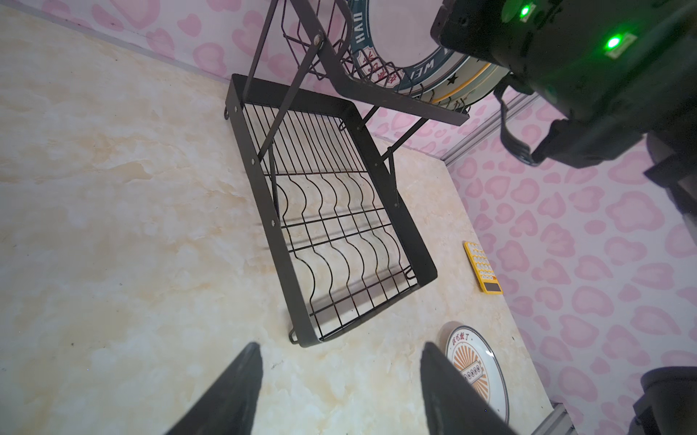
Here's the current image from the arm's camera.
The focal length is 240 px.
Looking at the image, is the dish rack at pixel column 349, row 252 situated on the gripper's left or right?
Right.
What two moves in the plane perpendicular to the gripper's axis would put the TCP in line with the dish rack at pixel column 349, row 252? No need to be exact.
Right: 2 centimeters; down: 16 centimeters.
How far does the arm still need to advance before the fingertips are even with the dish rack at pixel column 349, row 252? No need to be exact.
~30 centimeters.
